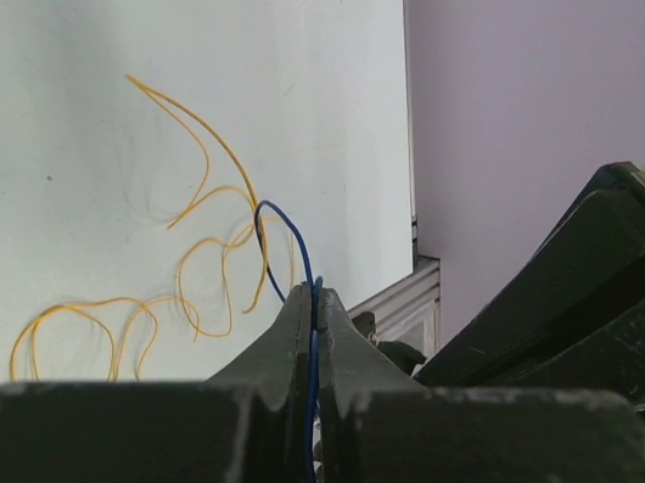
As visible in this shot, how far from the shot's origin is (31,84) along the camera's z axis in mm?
344

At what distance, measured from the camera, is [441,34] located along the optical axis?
74.2 centimetres

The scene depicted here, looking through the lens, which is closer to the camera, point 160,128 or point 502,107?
point 160,128

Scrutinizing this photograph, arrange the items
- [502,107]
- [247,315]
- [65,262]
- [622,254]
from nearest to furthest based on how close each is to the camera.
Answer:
[622,254], [65,262], [247,315], [502,107]

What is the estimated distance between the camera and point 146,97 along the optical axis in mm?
412

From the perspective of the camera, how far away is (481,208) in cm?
78.4

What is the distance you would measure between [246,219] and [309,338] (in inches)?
16.73

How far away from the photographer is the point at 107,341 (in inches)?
16.30

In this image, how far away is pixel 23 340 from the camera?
0.36 metres

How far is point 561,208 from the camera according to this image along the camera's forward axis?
0.71 meters

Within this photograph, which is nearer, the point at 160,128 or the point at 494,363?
the point at 494,363

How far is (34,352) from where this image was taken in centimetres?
37.0

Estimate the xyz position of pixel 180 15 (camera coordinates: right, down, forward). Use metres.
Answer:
(-0.129, -0.205, 0.426)

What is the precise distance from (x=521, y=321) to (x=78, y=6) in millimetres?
390

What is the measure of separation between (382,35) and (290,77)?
7.76 inches

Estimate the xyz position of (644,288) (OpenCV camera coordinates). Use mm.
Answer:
(81, 12, 120)

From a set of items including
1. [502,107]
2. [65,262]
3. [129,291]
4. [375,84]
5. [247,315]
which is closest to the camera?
[65,262]

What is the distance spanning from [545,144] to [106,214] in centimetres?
60.2

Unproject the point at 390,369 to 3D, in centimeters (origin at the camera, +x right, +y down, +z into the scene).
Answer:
(1.2, 2.2, 8.4)

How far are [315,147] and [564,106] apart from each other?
366 mm

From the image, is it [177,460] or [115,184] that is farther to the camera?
[115,184]

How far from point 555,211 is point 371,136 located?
0.30 meters

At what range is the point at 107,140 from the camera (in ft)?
1.28
